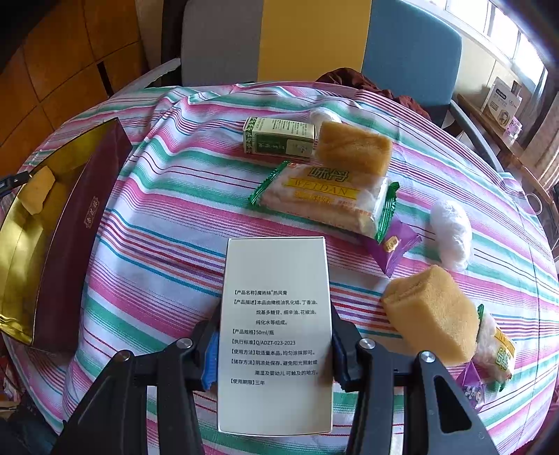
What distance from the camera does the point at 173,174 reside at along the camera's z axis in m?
0.196

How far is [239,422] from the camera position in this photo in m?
0.065

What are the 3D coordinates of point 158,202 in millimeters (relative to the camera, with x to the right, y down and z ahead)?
(-110, -39, 179)

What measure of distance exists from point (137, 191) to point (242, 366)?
19.3cm

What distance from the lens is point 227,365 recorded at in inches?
3.17

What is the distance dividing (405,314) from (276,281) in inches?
3.29

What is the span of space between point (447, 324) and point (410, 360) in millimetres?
47

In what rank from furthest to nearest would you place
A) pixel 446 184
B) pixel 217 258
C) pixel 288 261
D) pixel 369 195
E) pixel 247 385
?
pixel 446 184 → pixel 217 258 → pixel 369 195 → pixel 288 261 → pixel 247 385

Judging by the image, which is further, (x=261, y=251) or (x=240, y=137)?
(x=240, y=137)

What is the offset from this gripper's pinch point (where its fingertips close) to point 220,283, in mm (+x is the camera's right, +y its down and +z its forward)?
(-39, -8, 18)

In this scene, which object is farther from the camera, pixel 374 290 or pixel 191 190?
pixel 191 190

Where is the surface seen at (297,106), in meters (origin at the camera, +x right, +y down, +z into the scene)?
(0.030, -0.187, 0.248)

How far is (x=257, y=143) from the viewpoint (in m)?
0.199

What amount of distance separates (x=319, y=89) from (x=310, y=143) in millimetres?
204

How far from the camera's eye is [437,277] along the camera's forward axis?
0.326ft

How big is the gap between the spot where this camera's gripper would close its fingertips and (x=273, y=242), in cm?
4.2

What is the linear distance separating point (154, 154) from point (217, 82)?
29.63 inches

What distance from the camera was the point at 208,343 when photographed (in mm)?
78

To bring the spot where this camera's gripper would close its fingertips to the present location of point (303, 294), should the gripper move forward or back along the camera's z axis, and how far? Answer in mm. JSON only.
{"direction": "back", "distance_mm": 35}

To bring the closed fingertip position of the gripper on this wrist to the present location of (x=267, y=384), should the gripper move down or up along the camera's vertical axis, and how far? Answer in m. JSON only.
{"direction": "down", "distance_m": 0.022}

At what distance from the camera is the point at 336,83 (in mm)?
383

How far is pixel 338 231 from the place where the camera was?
17.3cm

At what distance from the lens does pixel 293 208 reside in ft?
0.516

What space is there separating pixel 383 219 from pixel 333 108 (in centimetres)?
19.4

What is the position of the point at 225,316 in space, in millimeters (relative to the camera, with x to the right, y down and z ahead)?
(-23, 33, 93)

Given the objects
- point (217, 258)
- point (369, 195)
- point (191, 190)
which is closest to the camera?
point (369, 195)

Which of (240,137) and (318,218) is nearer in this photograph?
(318,218)
